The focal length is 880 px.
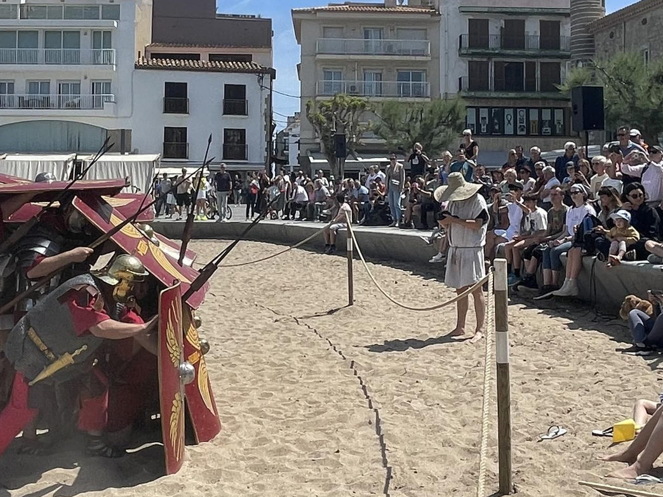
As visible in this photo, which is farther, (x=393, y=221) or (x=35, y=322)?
(x=393, y=221)

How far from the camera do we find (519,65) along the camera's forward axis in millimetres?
46509

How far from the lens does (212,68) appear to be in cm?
4292

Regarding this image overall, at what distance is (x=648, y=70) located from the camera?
3056cm

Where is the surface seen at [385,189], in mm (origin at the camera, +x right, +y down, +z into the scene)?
(1265, -1407, 20715)

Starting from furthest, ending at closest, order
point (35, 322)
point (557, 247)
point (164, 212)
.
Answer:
point (164, 212) > point (557, 247) > point (35, 322)

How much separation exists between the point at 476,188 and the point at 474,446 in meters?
3.41

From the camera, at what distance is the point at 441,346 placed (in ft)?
28.1

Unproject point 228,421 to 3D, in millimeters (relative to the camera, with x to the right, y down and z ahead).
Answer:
(-710, 1187, 6200)

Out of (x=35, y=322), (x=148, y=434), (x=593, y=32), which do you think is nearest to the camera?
(x=35, y=322)

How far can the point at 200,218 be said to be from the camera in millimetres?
24390

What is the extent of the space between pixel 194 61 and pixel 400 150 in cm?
1252

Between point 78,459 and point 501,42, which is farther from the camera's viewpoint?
point 501,42

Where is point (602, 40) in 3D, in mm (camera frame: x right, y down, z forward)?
(13059, -10020, 41663)

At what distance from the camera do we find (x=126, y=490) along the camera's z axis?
4.91 meters

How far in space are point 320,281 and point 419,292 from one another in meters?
2.11

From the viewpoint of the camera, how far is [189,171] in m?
38.0

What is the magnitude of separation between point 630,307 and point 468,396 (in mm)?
2728

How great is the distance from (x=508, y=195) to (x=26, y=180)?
8352 mm

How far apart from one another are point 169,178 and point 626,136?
855 inches

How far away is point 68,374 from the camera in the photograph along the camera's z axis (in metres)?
4.89

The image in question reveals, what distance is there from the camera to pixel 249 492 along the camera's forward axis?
4.86m

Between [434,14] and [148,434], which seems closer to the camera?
[148,434]
